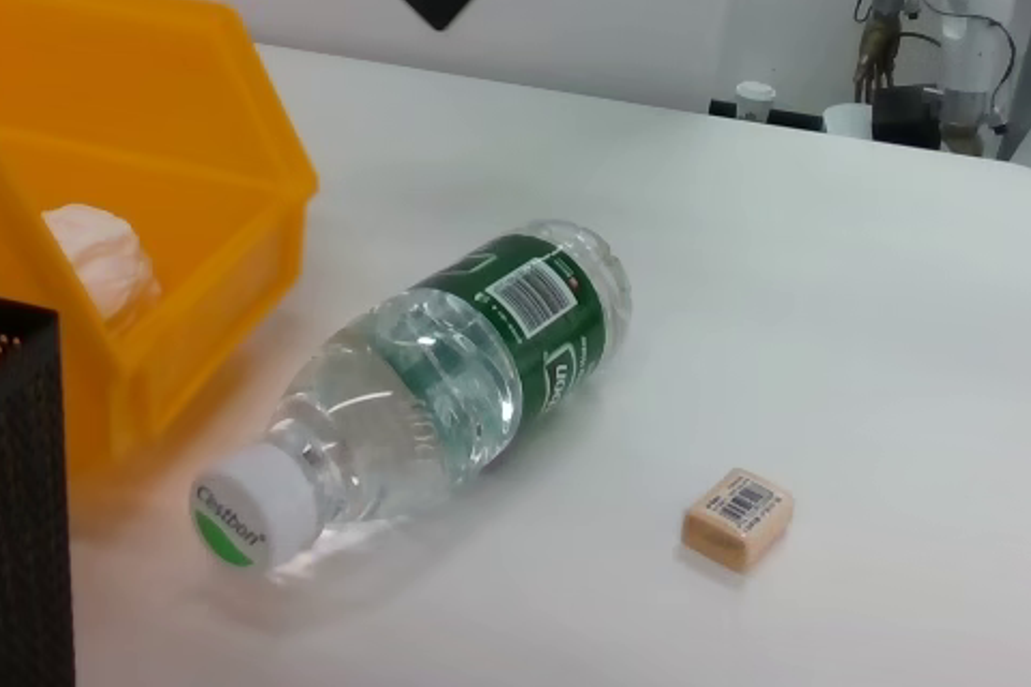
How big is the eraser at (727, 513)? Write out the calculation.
True size ~ 2.5 cm
Edge pixels: (701, 499), (774, 540)
Size in the image = sqrt((774 - 701)**2 + (540 - 499)**2) = 84 px
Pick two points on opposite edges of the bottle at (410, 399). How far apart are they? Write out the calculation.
True size ~ 5.8 cm
Edge pixels: (355, 320), (465, 479)
Size in the image = sqrt((465 - 355)**2 + (479 - 320)**2) = 193 px
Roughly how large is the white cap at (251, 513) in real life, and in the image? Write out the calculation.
True size ~ 3.2 cm
Edge pixels: (203, 542), (308, 479)
Size in the image = sqrt((308 - 203)**2 + (542 - 479)**2) = 122 px
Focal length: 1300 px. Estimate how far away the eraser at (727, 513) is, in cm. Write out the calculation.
Depth = focal length * true size / size in the image = 1300 * 2.5 / 84 = 38.7 cm
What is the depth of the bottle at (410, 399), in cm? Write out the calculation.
Depth = focal length * true size / size in the image = 1300 * 5.8 / 193 = 39.1 cm
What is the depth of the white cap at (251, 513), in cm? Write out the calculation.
Depth = focal length * true size / size in the image = 1300 * 3.2 / 122 = 34.1 cm
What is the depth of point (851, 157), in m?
0.719
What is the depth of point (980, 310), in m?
0.568
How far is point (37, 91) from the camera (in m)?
0.470
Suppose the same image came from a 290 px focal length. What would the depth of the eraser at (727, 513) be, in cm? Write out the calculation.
Depth = focal length * true size / size in the image = 290 * 2.5 / 84 = 8.6 cm
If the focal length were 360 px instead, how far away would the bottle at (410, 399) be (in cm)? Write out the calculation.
Depth = focal length * true size / size in the image = 360 * 5.8 / 193 = 10.8 cm
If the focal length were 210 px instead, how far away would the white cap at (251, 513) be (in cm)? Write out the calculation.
Depth = focal length * true size / size in the image = 210 * 3.2 / 122 = 5.5 cm
